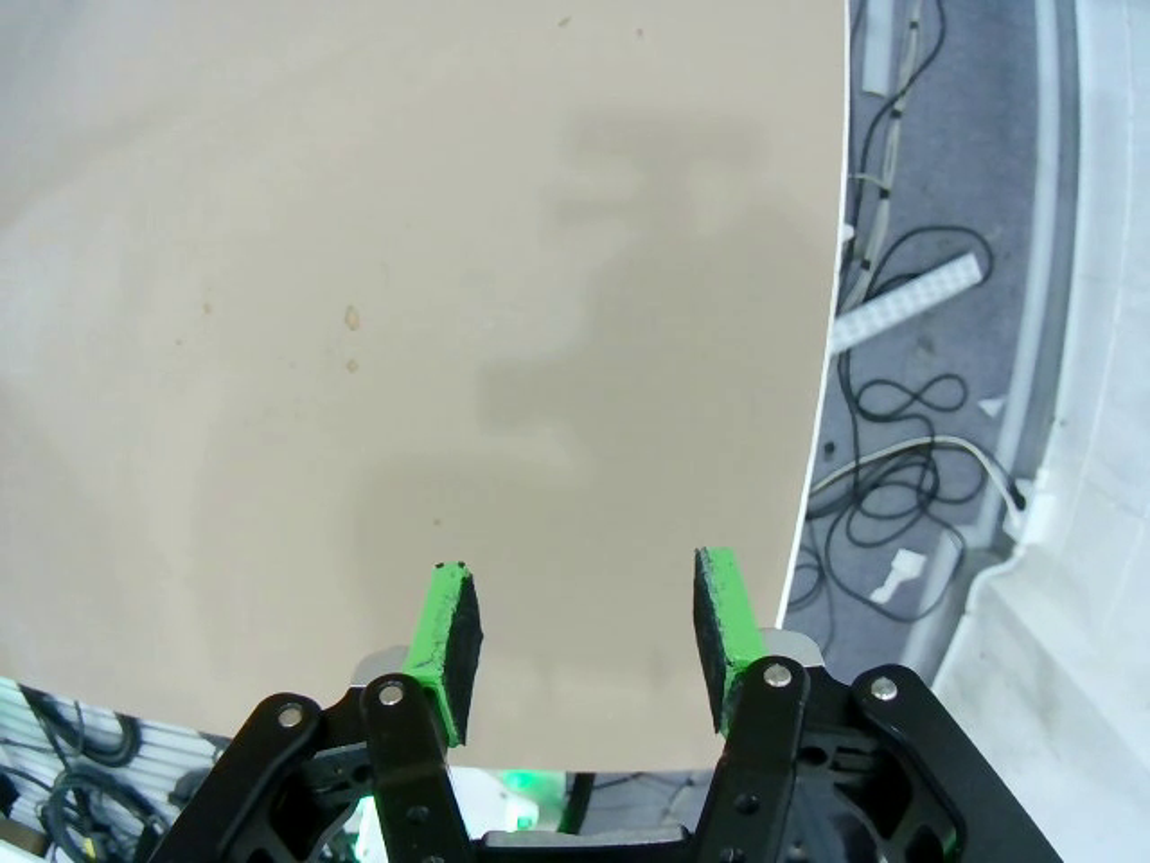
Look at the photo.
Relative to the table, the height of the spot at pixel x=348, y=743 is 0.214 m.
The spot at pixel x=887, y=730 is 0.222 m above the table.
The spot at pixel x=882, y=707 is 0.217 m above the table.
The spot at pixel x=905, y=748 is 0.226 m above the table.
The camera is 0.286 m above the table.
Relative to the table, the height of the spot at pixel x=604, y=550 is 0.000 m.
